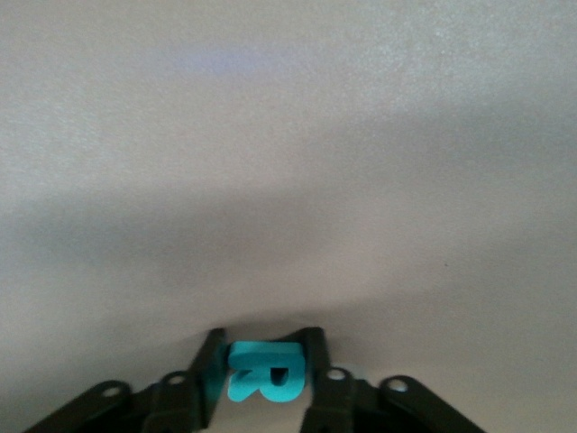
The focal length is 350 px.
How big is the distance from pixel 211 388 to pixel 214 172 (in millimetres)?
82

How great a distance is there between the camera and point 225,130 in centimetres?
13.7

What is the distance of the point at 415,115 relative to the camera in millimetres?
136

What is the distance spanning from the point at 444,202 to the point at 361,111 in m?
0.051

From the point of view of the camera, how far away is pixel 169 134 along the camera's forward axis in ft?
0.449

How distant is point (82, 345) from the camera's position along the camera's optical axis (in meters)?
0.156

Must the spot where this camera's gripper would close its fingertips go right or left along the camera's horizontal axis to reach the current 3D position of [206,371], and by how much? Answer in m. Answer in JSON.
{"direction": "left", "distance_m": 0.019}

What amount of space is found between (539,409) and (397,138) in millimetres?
147

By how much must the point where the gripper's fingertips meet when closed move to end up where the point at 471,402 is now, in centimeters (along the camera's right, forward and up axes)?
(9.6, 0.0, -2.8)

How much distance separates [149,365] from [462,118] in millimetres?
171

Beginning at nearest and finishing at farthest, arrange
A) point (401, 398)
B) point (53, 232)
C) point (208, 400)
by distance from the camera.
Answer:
point (401, 398), point (208, 400), point (53, 232)

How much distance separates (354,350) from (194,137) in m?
0.115

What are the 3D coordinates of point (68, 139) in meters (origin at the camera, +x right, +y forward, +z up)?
(-0.088, 0.137, 0.031)

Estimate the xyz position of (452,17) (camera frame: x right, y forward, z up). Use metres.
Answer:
(0.060, 0.129, 0.075)

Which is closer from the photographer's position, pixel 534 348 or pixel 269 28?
pixel 269 28

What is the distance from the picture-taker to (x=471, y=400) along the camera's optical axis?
0.164 meters

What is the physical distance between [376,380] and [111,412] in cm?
11.2

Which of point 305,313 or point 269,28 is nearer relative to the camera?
point 269,28

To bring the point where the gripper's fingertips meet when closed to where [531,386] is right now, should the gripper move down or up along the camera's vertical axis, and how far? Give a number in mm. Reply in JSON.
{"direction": "down", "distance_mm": 19}

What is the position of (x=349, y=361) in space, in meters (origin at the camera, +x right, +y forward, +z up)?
(0.027, 0.159, -0.065)

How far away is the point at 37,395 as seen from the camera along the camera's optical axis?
0.161 metres

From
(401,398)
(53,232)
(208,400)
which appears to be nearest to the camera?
(401,398)

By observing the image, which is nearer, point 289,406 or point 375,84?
point 375,84

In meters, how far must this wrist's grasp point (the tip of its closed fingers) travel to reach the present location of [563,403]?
0.143

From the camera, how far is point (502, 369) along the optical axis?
6.32 inches

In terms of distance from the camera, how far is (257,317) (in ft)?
0.504

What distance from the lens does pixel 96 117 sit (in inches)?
5.32
